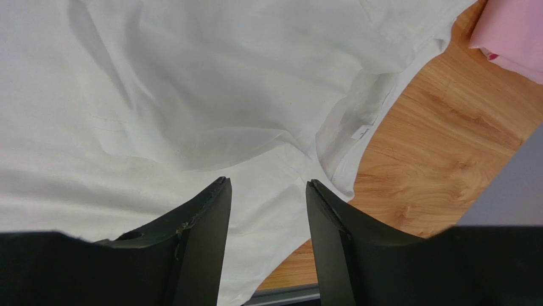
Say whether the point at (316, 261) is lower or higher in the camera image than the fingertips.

lower

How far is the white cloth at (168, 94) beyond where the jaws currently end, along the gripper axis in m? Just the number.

0.045

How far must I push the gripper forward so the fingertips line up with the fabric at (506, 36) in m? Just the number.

0.123

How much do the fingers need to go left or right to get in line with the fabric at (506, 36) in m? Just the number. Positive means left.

-0.187

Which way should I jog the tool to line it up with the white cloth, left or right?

left

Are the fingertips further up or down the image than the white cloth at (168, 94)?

down

